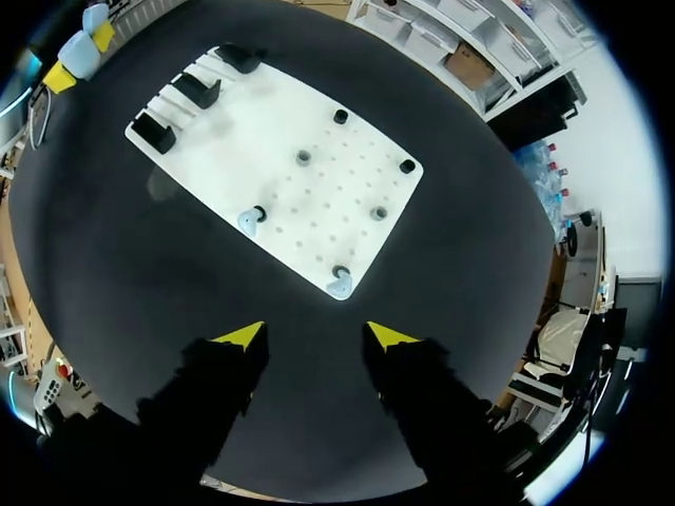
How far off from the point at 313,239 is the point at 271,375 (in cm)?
13.1

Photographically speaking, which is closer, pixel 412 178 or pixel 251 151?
pixel 251 151

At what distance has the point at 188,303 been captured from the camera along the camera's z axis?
0.547 ft

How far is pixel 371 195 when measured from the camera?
195mm

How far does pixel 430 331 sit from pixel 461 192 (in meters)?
0.164

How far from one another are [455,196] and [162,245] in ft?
1.010

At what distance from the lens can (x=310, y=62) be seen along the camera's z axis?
199 millimetres

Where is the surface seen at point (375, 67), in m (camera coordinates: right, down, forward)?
(0.067, -0.231, 0.215)

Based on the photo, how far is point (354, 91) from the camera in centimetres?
20.6

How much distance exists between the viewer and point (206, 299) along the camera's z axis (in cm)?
17.0

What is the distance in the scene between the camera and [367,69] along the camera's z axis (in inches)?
8.36

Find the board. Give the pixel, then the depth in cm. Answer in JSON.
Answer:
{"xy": [280, 142], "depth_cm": 18.1}

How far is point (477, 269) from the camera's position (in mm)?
224

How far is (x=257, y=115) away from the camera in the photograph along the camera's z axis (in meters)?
0.178

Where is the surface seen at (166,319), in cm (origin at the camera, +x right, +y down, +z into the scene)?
(-14.7, 6.9, 16.1)

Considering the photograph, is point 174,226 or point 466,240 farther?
point 466,240

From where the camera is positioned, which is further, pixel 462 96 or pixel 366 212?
pixel 462 96

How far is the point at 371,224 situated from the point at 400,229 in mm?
33
